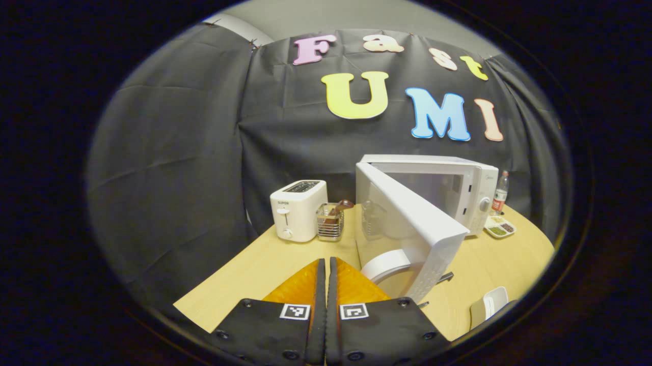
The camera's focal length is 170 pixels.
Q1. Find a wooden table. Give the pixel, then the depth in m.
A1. (285, 269), 0.378 metres

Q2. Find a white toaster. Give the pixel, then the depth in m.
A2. (298, 211), 0.470 metres

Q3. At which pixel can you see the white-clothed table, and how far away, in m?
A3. not in the image

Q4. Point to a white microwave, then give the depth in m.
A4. (458, 185), 0.377 metres

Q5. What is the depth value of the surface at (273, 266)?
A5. 0.388 metres

